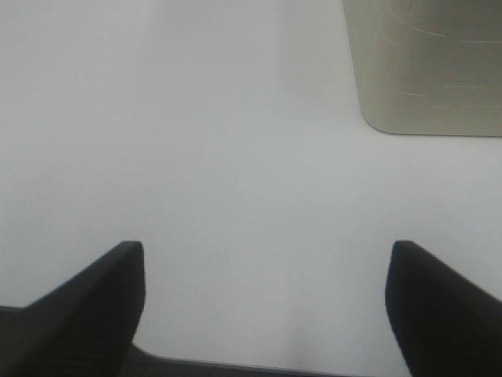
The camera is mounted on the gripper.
| the beige box located at (440,52) depth value | 33 centimetres |
| Vertical end effector aim correction toward the beige box located at (440,52) (wrist cam) | up |
| L/R of the beige box located at (440,52) w.r.t. gripper | right |
